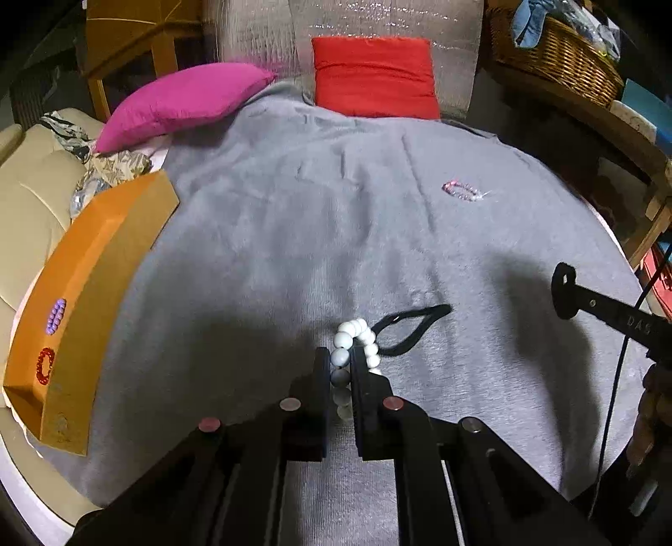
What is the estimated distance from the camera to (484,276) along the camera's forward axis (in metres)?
0.221

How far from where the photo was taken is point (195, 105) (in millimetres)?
333

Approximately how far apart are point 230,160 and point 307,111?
0.772 feet

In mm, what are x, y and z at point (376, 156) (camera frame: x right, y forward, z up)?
(68, 379, 217)

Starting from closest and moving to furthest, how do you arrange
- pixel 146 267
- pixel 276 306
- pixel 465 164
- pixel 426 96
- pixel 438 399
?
pixel 438 399
pixel 276 306
pixel 146 267
pixel 465 164
pixel 426 96

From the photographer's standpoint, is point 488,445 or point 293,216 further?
point 293,216

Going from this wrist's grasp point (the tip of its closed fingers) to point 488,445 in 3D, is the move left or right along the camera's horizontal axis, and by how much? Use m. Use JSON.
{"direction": "right", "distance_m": 0.042}

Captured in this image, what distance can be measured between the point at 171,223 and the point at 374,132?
419 mm

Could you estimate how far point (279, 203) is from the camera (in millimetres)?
302

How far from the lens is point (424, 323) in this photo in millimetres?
194

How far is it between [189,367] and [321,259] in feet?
0.502

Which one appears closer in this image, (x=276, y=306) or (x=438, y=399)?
(x=438, y=399)

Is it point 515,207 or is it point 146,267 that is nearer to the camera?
point 146,267

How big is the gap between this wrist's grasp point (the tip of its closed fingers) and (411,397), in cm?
7.4

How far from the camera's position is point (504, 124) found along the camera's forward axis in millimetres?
750

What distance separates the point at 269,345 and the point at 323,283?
0.072 meters

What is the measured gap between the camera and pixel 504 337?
182 mm

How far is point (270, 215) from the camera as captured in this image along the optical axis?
0.289 metres

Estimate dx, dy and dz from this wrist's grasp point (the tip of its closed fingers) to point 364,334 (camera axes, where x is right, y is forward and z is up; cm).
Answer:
(1.5, 0.3, 1.1)

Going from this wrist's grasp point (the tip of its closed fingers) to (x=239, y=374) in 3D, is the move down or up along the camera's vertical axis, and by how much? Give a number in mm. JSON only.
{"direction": "down", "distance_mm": 29}

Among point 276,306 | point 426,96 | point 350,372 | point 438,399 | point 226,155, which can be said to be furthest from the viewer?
point 426,96

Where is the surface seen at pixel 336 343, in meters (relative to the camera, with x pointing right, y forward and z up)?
(0.000, 0.127, -0.027)

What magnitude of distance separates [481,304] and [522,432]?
0.117m

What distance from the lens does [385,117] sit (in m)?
0.569

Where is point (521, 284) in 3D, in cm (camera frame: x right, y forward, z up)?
(19.0, 21.4, 0.5)

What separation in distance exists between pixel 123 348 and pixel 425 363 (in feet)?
0.878

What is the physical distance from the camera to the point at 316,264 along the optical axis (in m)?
0.240
